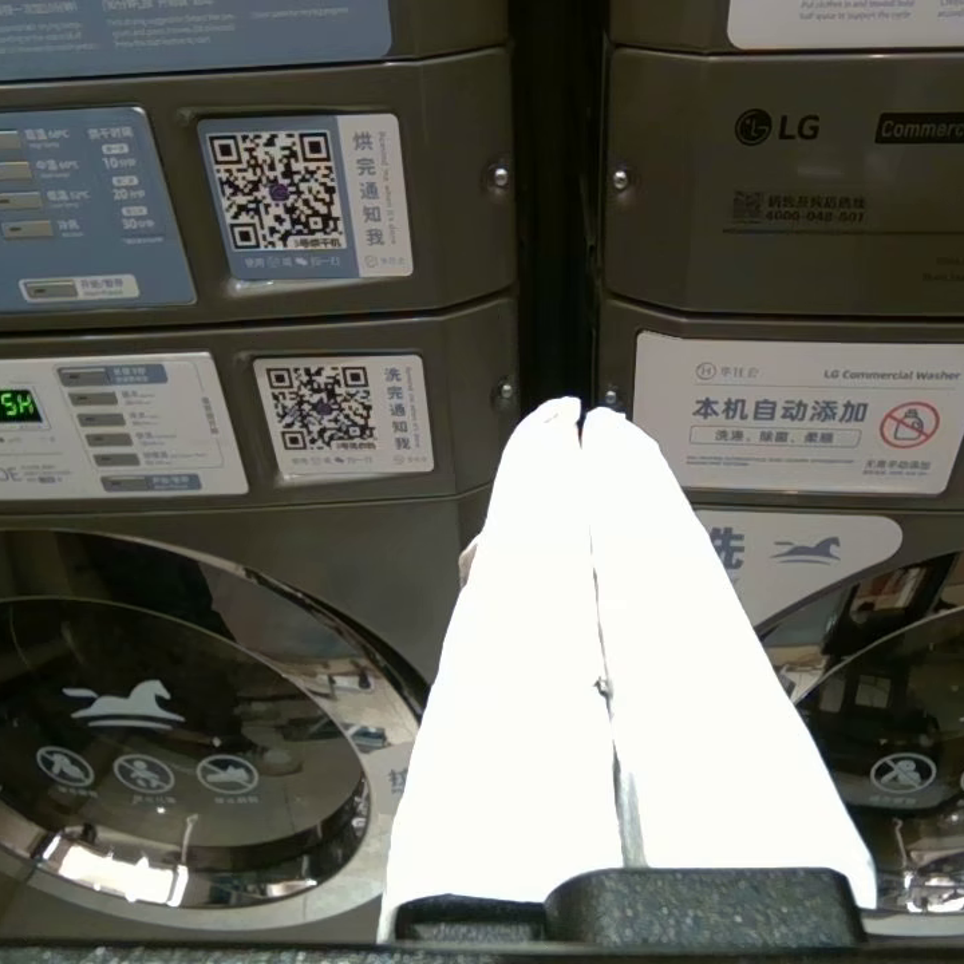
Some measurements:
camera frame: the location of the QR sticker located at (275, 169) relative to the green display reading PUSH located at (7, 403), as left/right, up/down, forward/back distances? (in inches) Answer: right 7.4 inches, then up 4.4 inches, then back 3.7 inches
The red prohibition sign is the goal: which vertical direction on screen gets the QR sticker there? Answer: down
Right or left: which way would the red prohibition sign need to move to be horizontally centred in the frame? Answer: left
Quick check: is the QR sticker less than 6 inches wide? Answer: yep
